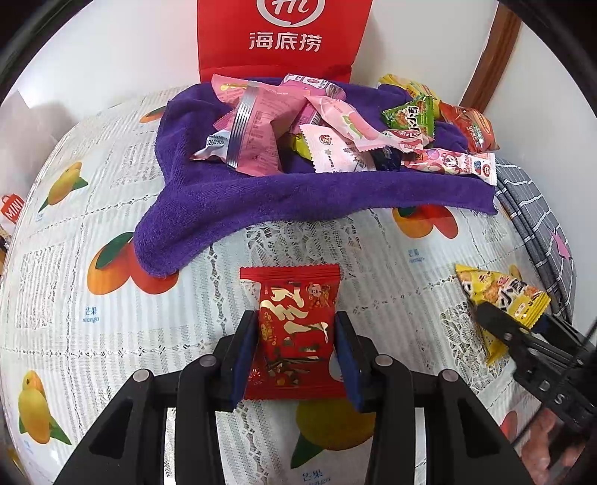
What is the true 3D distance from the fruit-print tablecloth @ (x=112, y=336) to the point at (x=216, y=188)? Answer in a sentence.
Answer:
The distance separating the fruit-print tablecloth @ (x=112, y=336) and the point at (x=216, y=188) is roughly 11.5 cm.
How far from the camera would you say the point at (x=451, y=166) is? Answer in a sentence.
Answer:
From where the picture was taken, the point at (x=451, y=166) is about 19.3 cm away.
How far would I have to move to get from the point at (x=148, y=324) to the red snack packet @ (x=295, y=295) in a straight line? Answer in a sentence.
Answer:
A straight line from the point at (x=148, y=324) to the red snack packet @ (x=295, y=295) would be 9.1 cm long.
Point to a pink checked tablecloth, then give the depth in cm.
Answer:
There isn't a pink checked tablecloth in this view.
